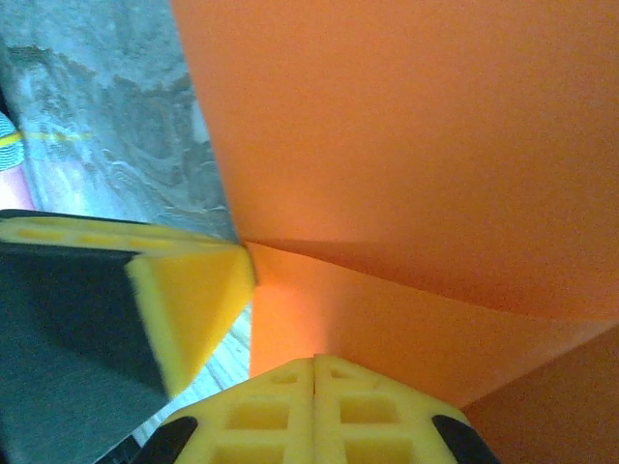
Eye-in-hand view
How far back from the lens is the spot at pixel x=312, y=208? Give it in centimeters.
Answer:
~8.8 cm
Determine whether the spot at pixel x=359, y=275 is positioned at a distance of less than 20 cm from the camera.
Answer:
yes
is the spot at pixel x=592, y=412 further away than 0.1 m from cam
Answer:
no
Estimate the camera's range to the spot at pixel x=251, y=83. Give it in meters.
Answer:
~0.091 m
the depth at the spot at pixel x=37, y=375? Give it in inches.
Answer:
~2.9 in
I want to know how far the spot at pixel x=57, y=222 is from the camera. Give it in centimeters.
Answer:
~10.4 cm
